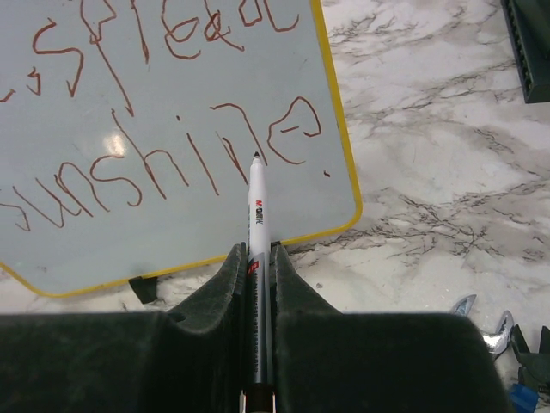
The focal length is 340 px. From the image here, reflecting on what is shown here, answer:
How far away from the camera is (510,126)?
1.067 feet

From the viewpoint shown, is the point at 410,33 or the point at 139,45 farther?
the point at 410,33

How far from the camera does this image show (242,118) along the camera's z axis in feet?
0.773

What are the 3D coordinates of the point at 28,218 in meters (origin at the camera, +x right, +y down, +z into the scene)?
(-0.215, 0.008, 0.288)

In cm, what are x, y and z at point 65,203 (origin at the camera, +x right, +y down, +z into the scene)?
(-17.7, -0.5, 27.8)

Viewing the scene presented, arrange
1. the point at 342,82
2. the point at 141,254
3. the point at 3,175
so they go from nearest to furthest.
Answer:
1. the point at 3,175
2. the point at 141,254
3. the point at 342,82

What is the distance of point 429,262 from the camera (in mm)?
293

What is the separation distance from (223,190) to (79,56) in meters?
0.130

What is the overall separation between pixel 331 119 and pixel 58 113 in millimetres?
189

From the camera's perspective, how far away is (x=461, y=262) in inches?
11.25

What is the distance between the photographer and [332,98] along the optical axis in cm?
22.9

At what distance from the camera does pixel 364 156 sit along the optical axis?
35.4cm

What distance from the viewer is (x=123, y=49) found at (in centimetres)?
20.5

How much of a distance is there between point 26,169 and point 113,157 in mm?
72

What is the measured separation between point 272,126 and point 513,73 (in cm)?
28.6

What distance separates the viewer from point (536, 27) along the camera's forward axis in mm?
322

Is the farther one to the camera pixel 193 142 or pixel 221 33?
pixel 193 142

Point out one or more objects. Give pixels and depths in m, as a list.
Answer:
- marker (256,215): 0.154 m
